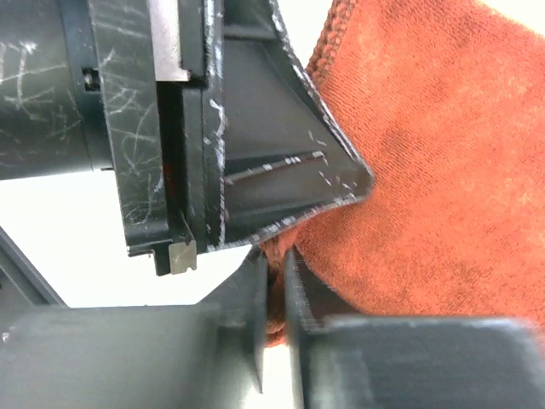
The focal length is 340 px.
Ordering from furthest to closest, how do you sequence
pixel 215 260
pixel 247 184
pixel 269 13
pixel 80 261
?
pixel 80 261 > pixel 215 260 > pixel 247 184 > pixel 269 13

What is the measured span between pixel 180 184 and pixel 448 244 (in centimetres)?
11.3

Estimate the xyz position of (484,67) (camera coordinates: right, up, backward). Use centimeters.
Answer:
(7.8, 5.4, -12.6)

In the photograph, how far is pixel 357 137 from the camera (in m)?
0.14

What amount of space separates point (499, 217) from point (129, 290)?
222 millimetres

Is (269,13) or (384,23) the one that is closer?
(269,13)

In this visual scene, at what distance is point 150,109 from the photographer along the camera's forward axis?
0.229 feet

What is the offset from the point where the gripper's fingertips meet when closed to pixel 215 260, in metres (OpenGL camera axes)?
(-0.037, -0.013, -0.054)

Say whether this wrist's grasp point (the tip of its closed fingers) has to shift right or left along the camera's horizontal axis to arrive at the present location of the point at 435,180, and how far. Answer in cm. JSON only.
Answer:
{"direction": "right", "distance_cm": 6.6}

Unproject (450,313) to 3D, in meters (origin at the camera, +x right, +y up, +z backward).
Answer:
(0.075, -0.046, -0.145)

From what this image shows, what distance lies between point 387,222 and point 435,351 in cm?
12.3

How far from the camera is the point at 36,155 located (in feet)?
0.25

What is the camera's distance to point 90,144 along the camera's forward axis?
7.8 cm

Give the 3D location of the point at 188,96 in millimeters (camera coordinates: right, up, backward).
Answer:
(-22, 27, -79)

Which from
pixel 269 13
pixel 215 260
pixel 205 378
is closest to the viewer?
pixel 205 378

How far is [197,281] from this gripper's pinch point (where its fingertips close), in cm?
8.2

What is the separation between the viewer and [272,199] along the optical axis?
12.3 cm

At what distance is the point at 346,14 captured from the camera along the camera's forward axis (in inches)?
4.98

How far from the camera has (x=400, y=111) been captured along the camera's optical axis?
0.14 meters

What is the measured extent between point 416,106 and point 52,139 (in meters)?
0.13

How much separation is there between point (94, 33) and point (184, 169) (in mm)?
36

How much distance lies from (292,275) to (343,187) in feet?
0.15

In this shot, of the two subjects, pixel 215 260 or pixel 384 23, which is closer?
pixel 384 23

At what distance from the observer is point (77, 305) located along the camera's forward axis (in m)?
0.25

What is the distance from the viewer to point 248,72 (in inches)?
3.96

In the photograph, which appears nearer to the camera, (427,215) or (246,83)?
(246,83)

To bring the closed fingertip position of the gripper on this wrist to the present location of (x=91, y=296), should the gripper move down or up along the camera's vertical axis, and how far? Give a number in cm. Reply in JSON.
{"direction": "down", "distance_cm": 4.5}
